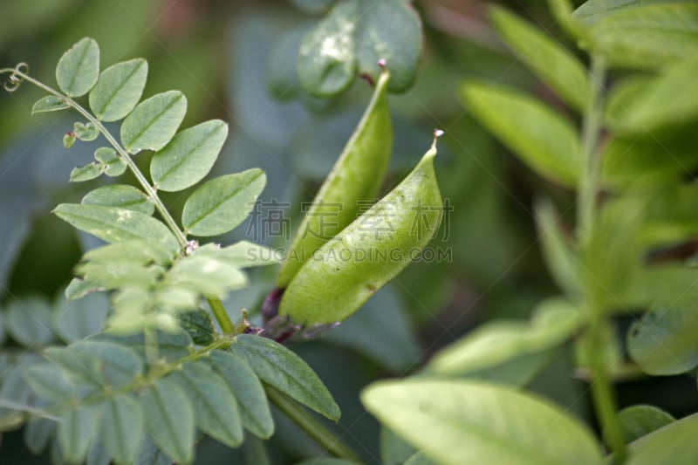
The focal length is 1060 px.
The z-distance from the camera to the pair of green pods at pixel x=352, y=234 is 5 inches.
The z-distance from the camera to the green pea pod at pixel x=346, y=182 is 6 inches.
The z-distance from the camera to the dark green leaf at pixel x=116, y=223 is 5 inches.
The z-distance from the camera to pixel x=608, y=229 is 4 inches.
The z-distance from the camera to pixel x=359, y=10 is 7 inches.
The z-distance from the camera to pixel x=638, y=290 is 4 inches.
